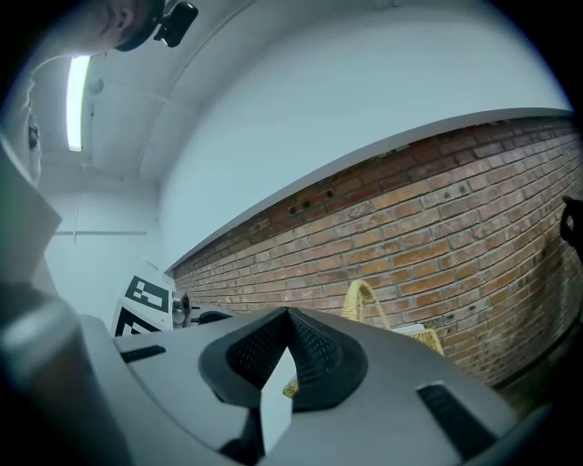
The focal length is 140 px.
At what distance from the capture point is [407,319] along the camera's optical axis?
401 mm

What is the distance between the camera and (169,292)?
0.15m

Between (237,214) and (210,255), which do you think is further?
(210,255)

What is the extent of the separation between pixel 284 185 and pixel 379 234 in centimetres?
41.8

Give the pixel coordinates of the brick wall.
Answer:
[455, 209]

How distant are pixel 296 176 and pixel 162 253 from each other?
2.32m

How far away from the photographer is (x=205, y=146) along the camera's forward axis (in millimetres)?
929

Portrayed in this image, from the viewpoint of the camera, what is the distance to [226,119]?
791 mm

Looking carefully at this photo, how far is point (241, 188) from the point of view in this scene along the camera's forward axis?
2.169 feet

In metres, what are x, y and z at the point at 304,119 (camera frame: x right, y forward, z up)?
(0.064, 0.479, 0.507)

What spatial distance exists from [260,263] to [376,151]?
0.77 meters

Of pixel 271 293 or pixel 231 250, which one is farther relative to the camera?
pixel 231 250

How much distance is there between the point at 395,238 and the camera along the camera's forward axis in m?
0.45

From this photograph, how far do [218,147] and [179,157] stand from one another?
3.572ft

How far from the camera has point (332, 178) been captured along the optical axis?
0.57m

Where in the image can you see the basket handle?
(361,298)

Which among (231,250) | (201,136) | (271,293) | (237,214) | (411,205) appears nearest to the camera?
(411,205)

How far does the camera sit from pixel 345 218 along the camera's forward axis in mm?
546

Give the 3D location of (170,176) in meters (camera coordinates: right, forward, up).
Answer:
(-1.688, 1.506, 0.894)
